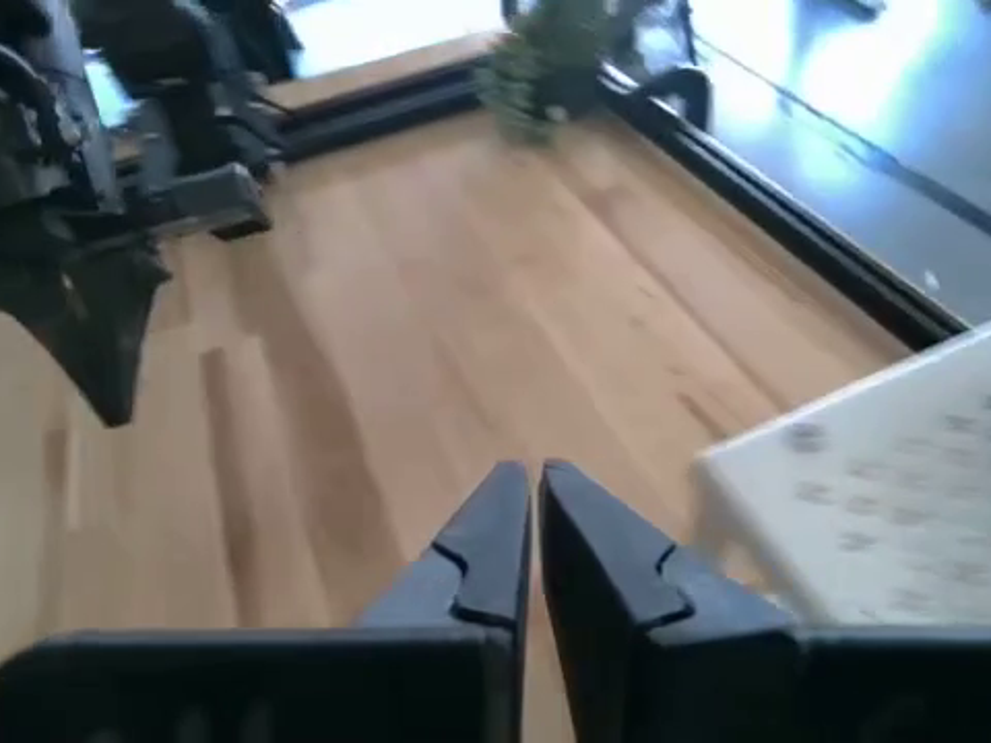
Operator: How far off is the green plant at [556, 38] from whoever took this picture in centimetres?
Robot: 56.3
